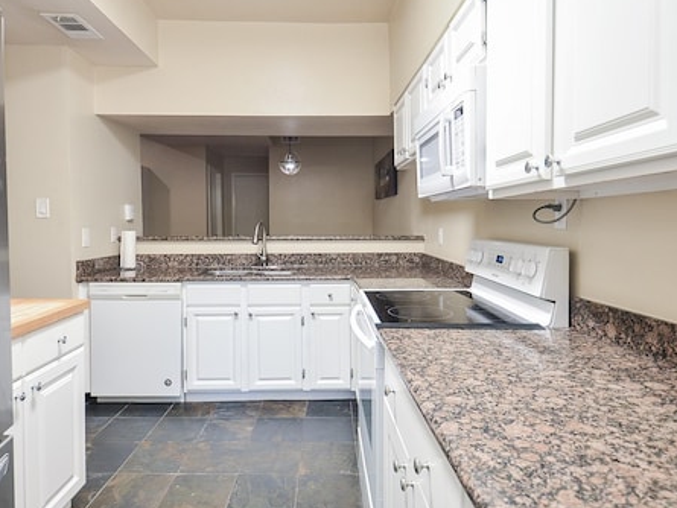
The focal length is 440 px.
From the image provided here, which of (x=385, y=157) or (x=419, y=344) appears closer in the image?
(x=419, y=344)

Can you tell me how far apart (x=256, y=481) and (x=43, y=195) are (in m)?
2.11

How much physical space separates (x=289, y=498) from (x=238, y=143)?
4928 mm

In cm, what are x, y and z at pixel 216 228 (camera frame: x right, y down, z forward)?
(-169, -35, 614)

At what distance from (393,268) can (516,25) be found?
232cm

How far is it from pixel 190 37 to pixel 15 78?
1.11m

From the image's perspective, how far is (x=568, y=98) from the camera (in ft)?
2.99

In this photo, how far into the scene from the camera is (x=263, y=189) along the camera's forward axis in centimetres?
680

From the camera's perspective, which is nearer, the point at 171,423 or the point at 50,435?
the point at 50,435

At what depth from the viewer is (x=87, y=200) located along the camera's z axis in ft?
9.42

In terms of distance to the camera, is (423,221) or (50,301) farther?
(423,221)

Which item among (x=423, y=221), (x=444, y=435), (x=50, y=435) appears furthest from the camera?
(x=423, y=221)

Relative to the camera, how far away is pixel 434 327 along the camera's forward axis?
1360mm

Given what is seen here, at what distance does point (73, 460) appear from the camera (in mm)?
1733

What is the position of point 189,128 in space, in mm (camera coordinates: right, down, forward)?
(-1187, -1001, 3512)

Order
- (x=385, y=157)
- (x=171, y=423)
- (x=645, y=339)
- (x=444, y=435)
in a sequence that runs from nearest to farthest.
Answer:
(x=444, y=435) < (x=645, y=339) < (x=171, y=423) < (x=385, y=157)

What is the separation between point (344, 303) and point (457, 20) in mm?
1795

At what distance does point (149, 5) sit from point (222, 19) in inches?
18.4

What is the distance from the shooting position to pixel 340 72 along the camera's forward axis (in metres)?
3.17

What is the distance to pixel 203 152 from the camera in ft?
19.3

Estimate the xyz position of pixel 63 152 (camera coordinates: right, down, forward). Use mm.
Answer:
(-1690, -622, 2709)

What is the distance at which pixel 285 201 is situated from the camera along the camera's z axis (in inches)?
225

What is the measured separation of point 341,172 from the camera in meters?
5.70
